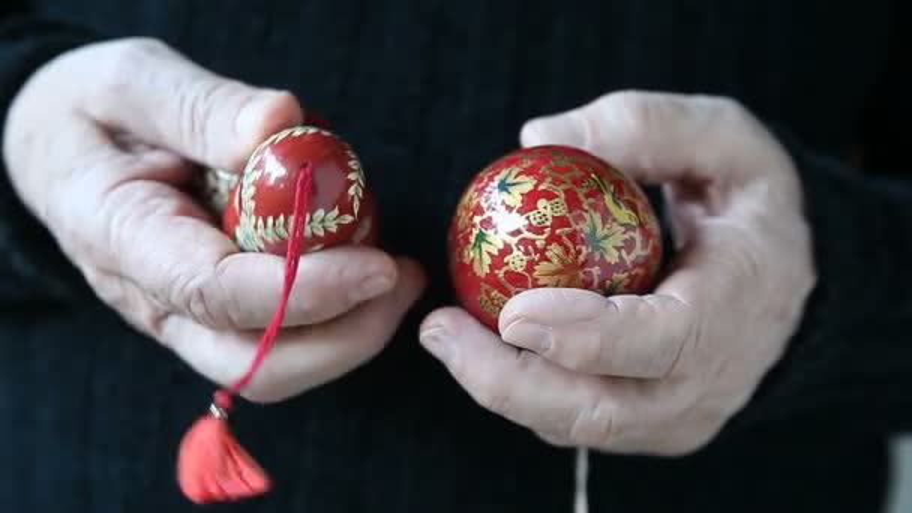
| the small red ornament ball located at [551, 230] depth (from camera) (centimetres) | 34.8 |
| the small red ornament ball located at [551, 230] real width (centimetres) | 6.0 |
| range to the red string (centimetres) | 32.8 |
| size winner the red tassel located at [210, 434] or the red string | red tassel |
